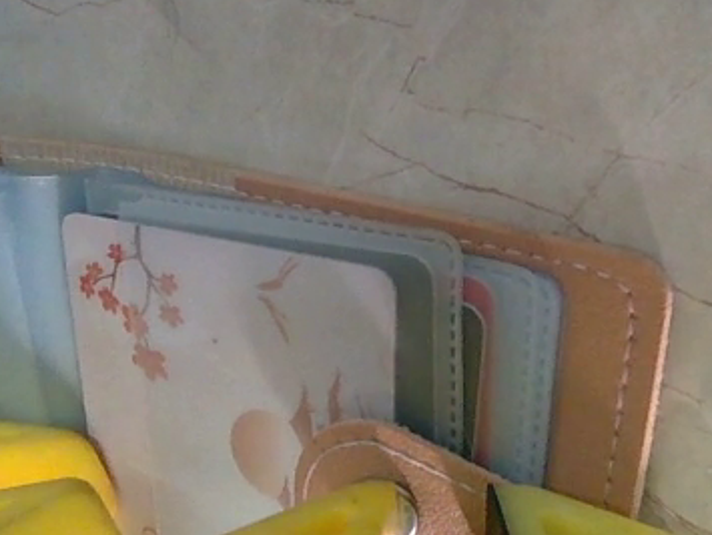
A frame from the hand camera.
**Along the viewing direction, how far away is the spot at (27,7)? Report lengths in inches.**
4.9 inches.

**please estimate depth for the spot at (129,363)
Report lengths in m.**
0.115 meters.

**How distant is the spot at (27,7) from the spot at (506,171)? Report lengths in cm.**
8.3 centimeters.

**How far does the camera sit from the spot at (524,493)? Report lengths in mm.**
85 millimeters.

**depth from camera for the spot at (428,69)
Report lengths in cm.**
9.0 centimeters.

